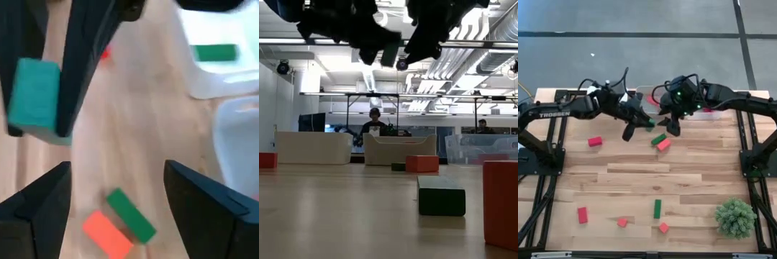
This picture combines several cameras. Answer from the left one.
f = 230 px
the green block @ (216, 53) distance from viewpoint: 39 cm
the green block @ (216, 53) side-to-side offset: right by 19 cm
